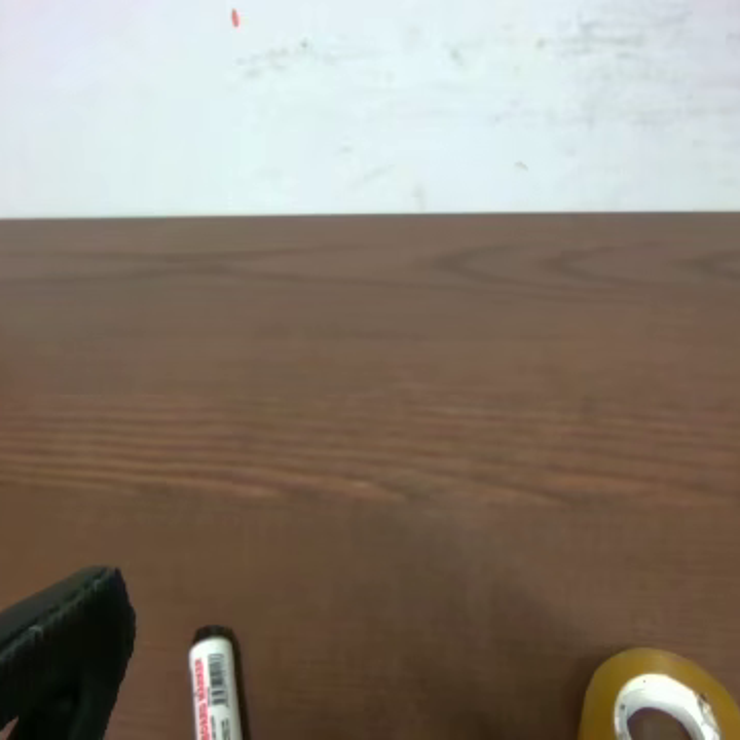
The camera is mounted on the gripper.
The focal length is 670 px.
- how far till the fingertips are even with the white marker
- 107 millimeters
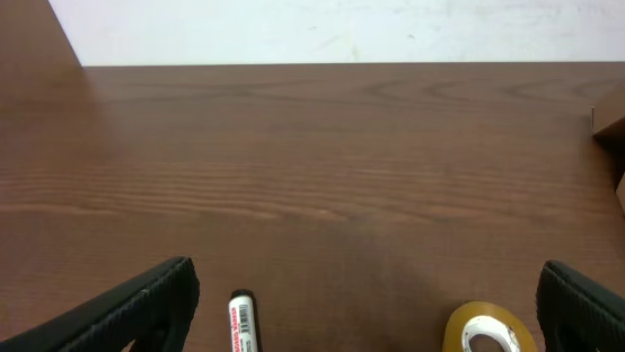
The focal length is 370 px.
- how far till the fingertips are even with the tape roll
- 90 millimeters
